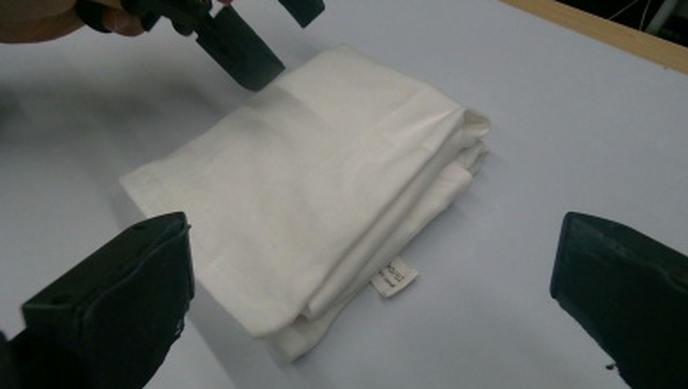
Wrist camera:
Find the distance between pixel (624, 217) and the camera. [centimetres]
21.6cm

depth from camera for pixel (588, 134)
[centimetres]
26.4cm

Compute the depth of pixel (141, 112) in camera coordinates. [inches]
10.7in

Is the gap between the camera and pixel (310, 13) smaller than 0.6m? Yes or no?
yes

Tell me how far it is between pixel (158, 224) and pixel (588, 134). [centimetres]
28.3cm

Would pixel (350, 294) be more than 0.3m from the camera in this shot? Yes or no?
no

